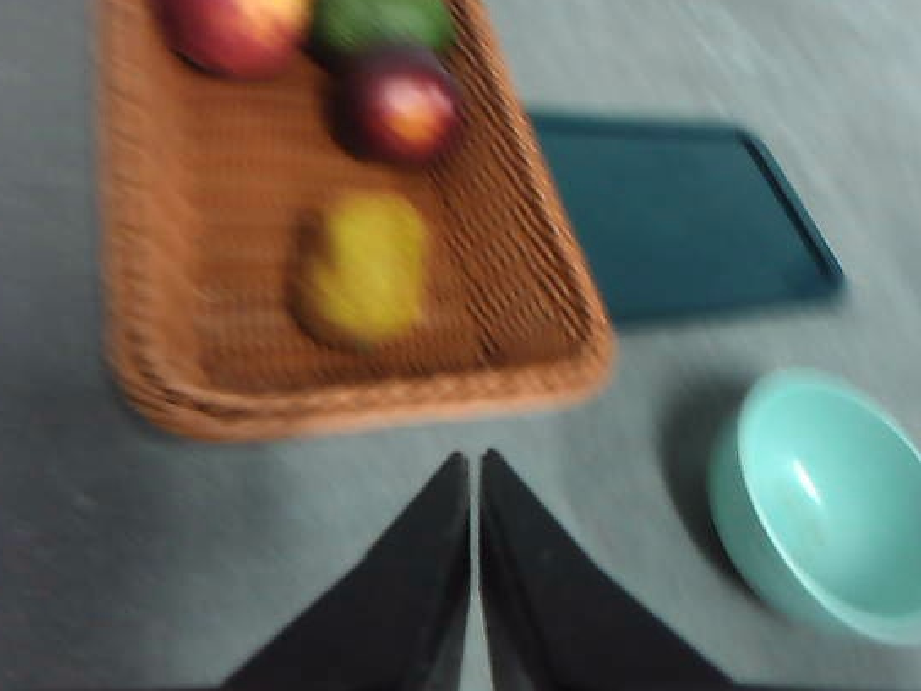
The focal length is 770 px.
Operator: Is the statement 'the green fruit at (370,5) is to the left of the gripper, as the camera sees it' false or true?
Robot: true
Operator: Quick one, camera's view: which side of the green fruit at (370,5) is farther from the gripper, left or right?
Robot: left
